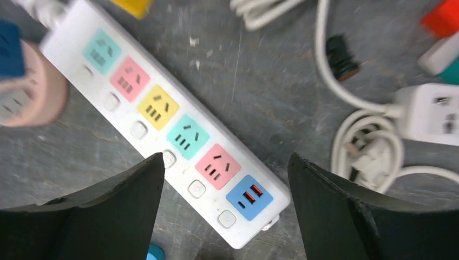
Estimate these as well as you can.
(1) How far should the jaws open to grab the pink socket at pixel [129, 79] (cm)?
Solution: Probably around 3.3 centimetres.
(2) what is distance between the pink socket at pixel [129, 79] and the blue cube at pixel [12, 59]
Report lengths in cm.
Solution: Roughly 12.7 centimetres in a straight line.
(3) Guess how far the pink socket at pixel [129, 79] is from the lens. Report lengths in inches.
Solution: Close to 9.3 inches.
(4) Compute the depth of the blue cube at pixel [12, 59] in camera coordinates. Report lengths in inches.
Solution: Somewhere near 9.5 inches.
